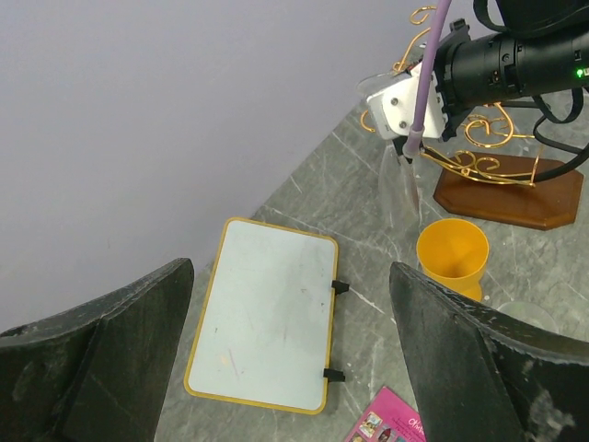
### Let me know the depth of the spot at (105, 309).
9.1 cm.

### At what distance from the camera does the spot at (115, 366) appear?
8.7 cm.

### Tell me how far into the scene the spot at (166, 133) sits, measured from the camera.
60.3 cm.

### The spot at (458, 250) or the spot at (566, 35), farther from camera?
The spot at (458, 250).

### Measure the straight-line distance from the spot at (447, 105) to the spot at (166, 133).
45.3 cm.

### What's the range from the camera to the spot at (447, 105)?
32.2 cm.

